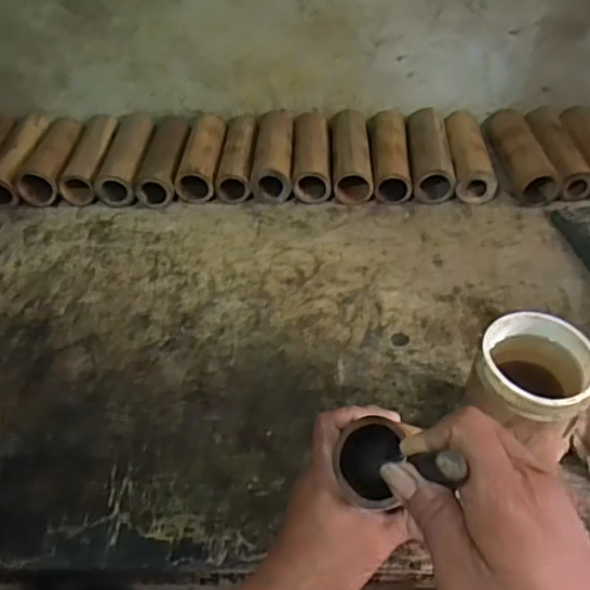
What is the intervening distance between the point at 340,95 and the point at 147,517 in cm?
67.6

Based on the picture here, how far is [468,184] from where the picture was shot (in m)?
0.85

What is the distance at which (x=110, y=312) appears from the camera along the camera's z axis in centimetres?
73.6

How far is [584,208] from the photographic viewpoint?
2.766 feet

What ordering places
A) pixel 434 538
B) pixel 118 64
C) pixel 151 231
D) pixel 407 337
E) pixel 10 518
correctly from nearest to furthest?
pixel 434 538
pixel 10 518
pixel 407 337
pixel 151 231
pixel 118 64

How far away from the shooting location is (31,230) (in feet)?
2.81

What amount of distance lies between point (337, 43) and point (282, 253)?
0.33 metres

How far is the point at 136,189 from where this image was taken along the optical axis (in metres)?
0.86

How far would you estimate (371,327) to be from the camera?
69.8 centimetres

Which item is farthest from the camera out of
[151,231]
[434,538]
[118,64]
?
[118,64]

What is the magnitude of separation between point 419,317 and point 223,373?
234mm

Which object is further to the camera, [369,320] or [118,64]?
[118,64]

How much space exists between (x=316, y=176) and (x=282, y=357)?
0.29m

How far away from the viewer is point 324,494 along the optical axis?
41.4 cm

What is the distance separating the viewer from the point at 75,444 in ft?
2.02

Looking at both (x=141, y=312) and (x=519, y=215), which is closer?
(x=141, y=312)

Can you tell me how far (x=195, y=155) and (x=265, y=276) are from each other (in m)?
0.23

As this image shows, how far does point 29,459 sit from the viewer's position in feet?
2.00

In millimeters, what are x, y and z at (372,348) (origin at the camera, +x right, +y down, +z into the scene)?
(85, 59, 676)

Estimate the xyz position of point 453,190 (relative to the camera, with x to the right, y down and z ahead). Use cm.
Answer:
(22.1, -14.5, 85.2)

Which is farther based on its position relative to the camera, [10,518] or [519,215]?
[519,215]

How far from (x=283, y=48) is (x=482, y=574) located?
79.8cm

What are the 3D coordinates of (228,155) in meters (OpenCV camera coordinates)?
(-0.097, -0.204, 0.893)
